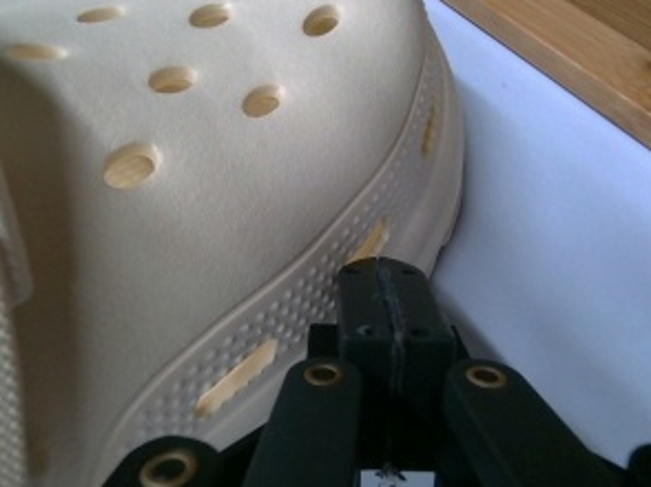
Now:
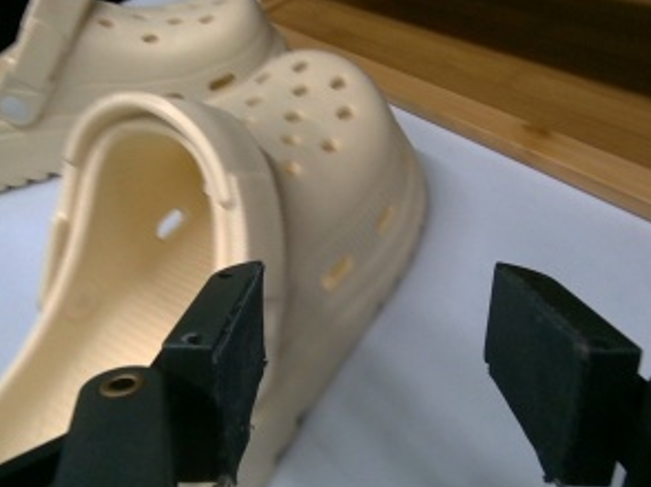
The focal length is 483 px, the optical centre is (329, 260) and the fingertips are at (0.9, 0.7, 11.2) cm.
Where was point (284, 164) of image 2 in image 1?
[117, 157]
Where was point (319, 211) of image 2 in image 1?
[199, 266]
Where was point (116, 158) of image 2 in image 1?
out of view
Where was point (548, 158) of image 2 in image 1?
out of view
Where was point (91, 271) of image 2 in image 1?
out of view
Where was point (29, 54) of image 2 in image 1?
out of view
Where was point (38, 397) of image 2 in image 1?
out of view
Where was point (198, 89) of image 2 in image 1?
out of view
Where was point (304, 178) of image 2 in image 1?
[167, 189]
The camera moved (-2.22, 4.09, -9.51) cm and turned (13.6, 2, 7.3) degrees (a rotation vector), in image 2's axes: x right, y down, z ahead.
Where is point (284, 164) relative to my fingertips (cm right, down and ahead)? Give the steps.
Same point in image 1: (117, 157)
Lens distortion: small
Without the rotation = (117, 157) rotated by (-13.6, -2, -7.3) degrees = (96, 301)
Parallax in x = 96 - 284 = -188 px
Pixels from centre = 96 - 329 = -233 px
Depth = (focal length * move right - pixels from centre * move ahead) / parallax = (483 * (-2.22) - (-233) * (-9.51)) / (-188) = (-1072.26 - 2215.83) / (-188) = -3288.09 / (-188) = 17.5 cm
Right of the camera = (x - centre x) * depth / focal length = (284 - 329) * 17.5 / 483 = -1.6 cm
Down from the camera = (y - centre y) * depth / focal length = (164 - 260) * 17.5 / 483 = -3.5 cm
Offset = (right, down, depth) - fingertips = (-1.6, -3.5, 17.5) - (0.9, 0.7, 11.2) = (-2.5, -4.2, 6.3) cm
Is that point where the fingertips would close? no
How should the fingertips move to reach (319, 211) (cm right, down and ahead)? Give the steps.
Same point in image 1: (199, 266)
Lens distortion: small
Without the rotation = (199, 266) rotated by (-13.6, -2, -7.3) degrees = (185, 402)
Parallax in y = 402 - 211 = 191 px
Pixels from centre = 402 - 260 = 142 px
Depth = (focal length * move down - pixels from centre * move ahead) / parallax = (483 * 4.09 - 142 * (-9.51)) / 191 = (1975.47 - (-1350.42)) / 191 = 3325.89 / 191 = 17.4 cm
Right of the camera = (x - centre x) * depth / focal length = (319 - 329) * 17.4 / 483 = -0.4 cm
Down from the camera = (y - centre y) * depth / focal length = (211 - 260) * 17.4 / 483 = -1.8 cm
Offset = (right, down, depth) - fingertips = (-0.4, -1.8, 17.4) - (0.9, 0.7, 11.2) = (-1.3, -2.5, 6.2) cm
Is that point where the fingertips would close? no
